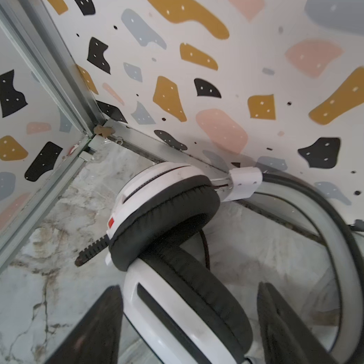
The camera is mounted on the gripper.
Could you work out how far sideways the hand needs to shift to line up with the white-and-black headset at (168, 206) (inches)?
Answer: left 0.5 inches
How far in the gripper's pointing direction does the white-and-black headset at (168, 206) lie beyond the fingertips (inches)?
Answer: 2.9 inches
